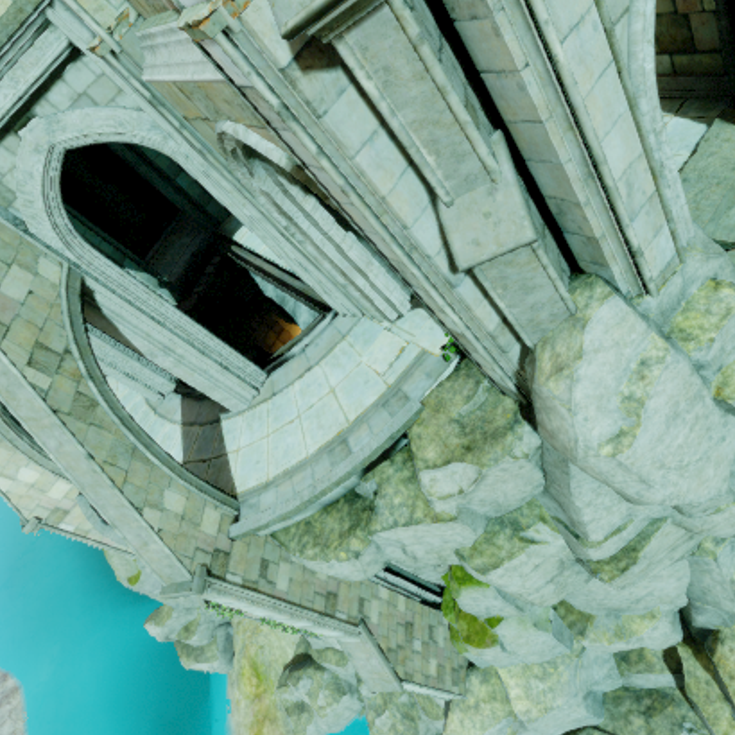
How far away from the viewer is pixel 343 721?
23197mm

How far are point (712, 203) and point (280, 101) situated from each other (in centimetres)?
652

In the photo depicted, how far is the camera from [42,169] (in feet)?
28.8

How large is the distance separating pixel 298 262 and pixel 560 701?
489 inches

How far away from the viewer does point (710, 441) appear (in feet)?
21.8

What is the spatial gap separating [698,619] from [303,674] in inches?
631

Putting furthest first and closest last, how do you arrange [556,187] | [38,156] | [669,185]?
1. [38,156]
2. [669,185]
3. [556,187]

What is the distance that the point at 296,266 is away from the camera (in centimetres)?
1108

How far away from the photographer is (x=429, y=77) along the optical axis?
4600 millimetres

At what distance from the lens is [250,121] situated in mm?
6311

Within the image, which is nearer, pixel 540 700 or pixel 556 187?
pixel 556 187

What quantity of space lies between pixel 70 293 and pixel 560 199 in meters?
7.80

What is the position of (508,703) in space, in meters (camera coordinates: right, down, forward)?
(3.84, 9.18, 15.27)

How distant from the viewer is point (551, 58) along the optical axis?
14.4 ft

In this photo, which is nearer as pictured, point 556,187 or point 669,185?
point 556,187

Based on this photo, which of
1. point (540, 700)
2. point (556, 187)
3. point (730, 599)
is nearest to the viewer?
point (556, 187)

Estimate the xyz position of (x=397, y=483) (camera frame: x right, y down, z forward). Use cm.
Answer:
(52, 203, 995)

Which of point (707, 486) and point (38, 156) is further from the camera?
point (38, 156)

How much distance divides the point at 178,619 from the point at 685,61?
28548mm

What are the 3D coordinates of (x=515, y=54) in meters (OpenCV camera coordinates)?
(1.11, -2.34, 4.37)

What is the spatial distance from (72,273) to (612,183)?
8399mm

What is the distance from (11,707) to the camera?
37.0 meters

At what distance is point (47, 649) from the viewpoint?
3978 centimetres
